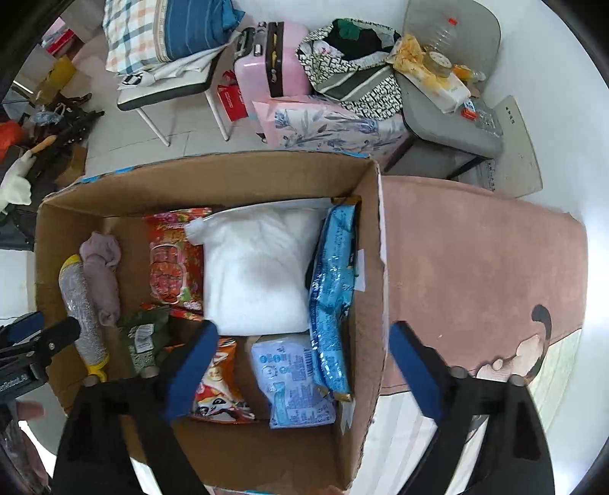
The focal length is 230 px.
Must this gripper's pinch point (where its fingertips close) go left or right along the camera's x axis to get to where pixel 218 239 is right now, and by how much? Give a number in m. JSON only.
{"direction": "left", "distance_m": 0.066}

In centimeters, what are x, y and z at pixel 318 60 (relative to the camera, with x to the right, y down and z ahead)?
(4.4, -57.2, 51.0)

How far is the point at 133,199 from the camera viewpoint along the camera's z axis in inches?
6.88

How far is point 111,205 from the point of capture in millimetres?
180

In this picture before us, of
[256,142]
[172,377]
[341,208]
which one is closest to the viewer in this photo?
[172,377]

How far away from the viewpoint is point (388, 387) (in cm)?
22.5

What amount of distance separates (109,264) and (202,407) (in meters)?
0.186

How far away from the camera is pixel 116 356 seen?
193mm

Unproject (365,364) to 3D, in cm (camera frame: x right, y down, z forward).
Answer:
(4.1, 7.2, 14.2)

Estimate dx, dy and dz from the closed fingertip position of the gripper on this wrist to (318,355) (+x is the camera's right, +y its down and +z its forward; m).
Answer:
(0.010, 0.038, 0.039)

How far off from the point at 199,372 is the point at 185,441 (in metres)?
0.174

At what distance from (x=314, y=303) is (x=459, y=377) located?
0.397 feet

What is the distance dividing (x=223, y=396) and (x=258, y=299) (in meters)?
0.111

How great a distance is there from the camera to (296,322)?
0.173 meters

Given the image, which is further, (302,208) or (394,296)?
(394,296)

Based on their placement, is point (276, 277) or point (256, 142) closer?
point (276, 277)

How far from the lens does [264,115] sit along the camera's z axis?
24.13 inches

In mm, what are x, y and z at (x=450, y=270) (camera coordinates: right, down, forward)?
(165, 16, 230)

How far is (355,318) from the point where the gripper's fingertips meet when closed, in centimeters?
5.5

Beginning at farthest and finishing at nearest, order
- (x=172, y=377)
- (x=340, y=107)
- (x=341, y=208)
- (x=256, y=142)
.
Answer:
(x=256, y=142), (x=340, y=107), (x=341, y=208), (x=172, y=377)

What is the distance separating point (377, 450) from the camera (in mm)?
222

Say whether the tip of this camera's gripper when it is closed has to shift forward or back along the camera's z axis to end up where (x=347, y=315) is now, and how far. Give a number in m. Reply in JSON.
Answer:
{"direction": "forward", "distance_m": 0.048}

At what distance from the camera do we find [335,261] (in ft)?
0.551

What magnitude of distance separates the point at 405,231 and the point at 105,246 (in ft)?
1.088

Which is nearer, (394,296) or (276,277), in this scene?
(276,277)

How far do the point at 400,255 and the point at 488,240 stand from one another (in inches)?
5.32

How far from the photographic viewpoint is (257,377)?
0.621 ft
